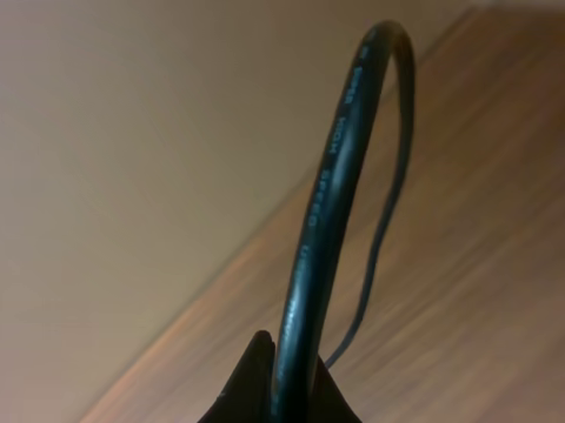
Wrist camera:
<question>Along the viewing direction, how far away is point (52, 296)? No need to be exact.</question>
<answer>Roughly 47 centimeters.</answer>
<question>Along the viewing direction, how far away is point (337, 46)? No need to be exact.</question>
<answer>Roughly 45 centimeters.</answer>
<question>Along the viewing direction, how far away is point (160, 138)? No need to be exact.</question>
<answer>Roughly 42 centimeters.</answer>
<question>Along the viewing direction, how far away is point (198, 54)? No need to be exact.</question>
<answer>Roughly 39 centimeters.</answer>
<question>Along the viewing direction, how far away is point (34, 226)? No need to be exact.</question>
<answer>Roughly 41 centimeters.</answer>
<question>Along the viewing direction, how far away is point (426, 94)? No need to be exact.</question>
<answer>Roughly 47 centimeters.</answer>
